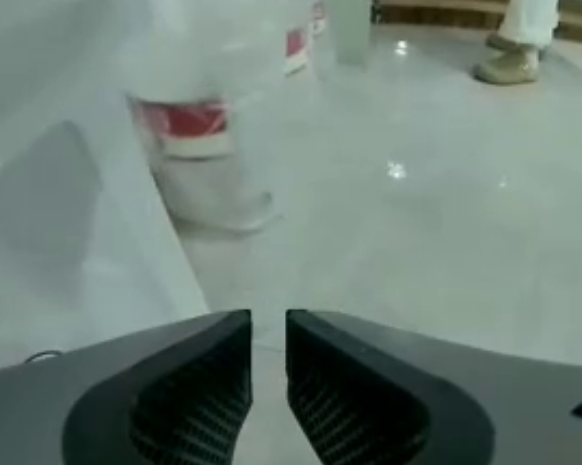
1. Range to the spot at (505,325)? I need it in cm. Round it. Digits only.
42
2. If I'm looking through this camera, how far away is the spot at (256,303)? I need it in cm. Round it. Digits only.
46
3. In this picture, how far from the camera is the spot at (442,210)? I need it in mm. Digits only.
568
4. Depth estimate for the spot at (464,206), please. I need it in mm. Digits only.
570
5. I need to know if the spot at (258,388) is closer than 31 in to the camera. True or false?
True.
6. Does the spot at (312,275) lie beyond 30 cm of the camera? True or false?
True.
